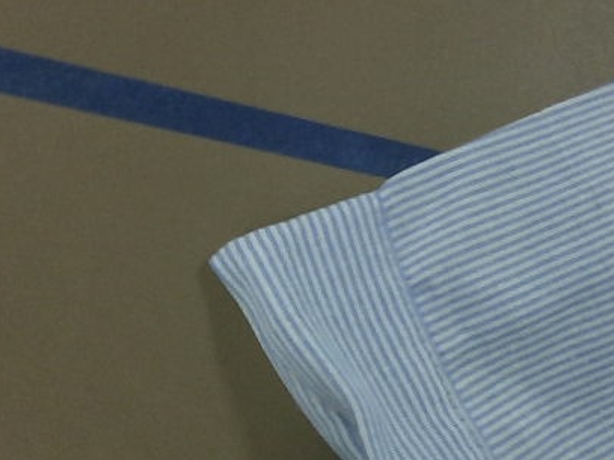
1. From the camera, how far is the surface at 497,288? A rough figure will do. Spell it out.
One hundred seventy-two millimetres
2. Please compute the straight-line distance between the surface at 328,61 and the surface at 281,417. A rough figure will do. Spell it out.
Eighty-seven millimetres
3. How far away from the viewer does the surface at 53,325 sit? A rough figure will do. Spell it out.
One hundred fifty-seven millimetres
